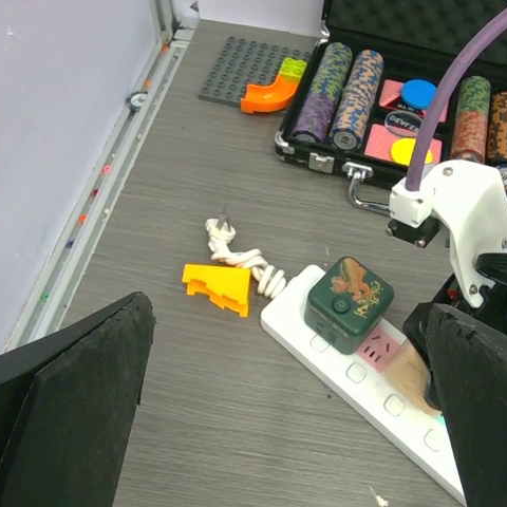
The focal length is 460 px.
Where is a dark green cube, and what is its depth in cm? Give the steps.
Pixel: (351, 296)
Edges: (321, 335), (371, 271)
Span in pixels = √((371 - 321)² + (335 - 271)²) = 81 px
True span ≈ 7.0 cm
Distance = focal length × true span / span in pixels = 460 × 7.0 / 81 = 39.8 cm
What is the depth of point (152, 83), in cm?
63.5
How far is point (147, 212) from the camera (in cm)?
51.0
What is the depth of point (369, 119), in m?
0.574
